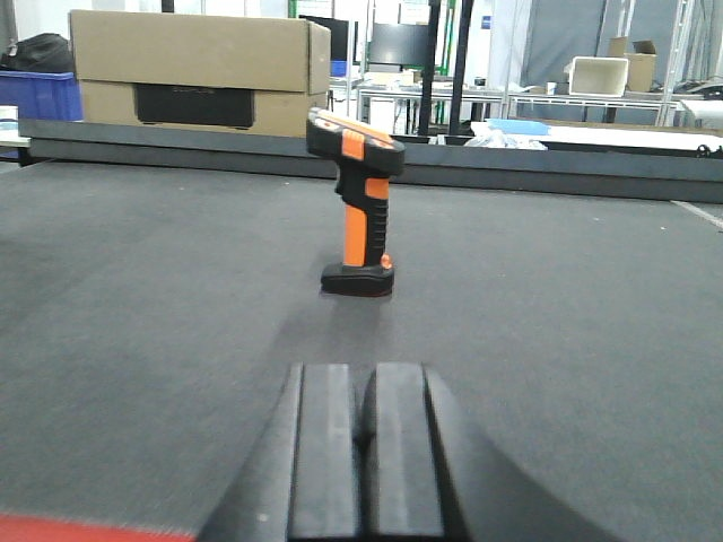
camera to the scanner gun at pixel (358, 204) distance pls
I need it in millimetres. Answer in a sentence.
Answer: I'd estimate 566mm.
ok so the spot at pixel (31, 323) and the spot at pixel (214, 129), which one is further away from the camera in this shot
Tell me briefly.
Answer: Probably the spot at pixel (214, 129).
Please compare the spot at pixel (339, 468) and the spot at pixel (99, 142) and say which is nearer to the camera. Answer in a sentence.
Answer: The spot at pixel (339, 468) sits closer.
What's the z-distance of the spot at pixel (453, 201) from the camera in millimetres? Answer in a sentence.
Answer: That's 986mm.
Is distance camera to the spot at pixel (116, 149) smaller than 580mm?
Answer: Nope.
